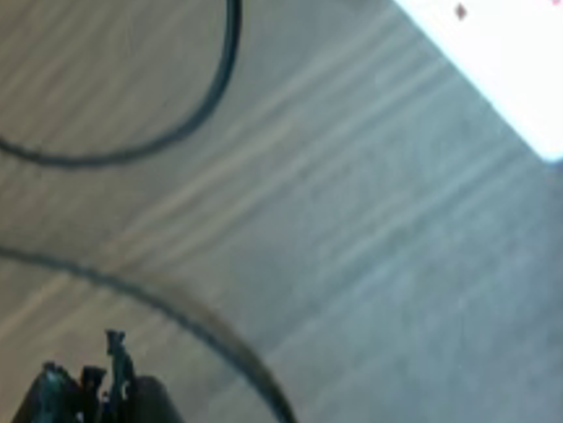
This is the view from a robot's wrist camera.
Relative to the camera, pixel (97, 11) sits at a depth of 379 millimeters.
The actual distance between pixel (14, 374) and pixel (199, 366) is close to 96 millimeters.
Pixel (420, 231) lies at roughly 341 millimeters from the camera.
Pixel (290, 79) lies at a distance from pixel (420, 231) of about 78 millimeters.
In camera coordinates, pixel (546, 184) has a depth of 327 millimeters.
From the look of it, pixel (321, 296) is 353 millimeters from the camera.
The range from the camera to pixel (14, 374) is 399 millimeters.
